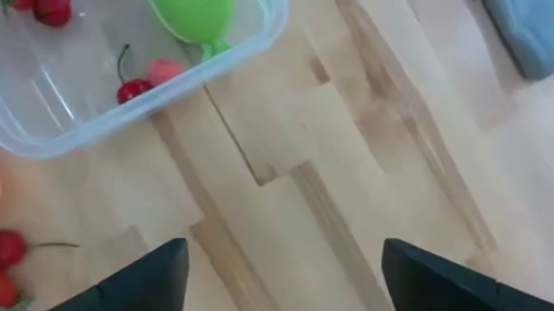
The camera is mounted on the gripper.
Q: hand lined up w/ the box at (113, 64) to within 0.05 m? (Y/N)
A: N
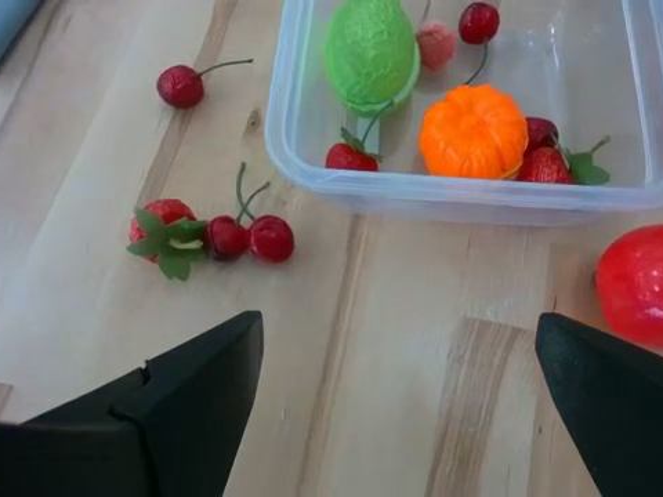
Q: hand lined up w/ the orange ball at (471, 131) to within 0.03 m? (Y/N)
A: N
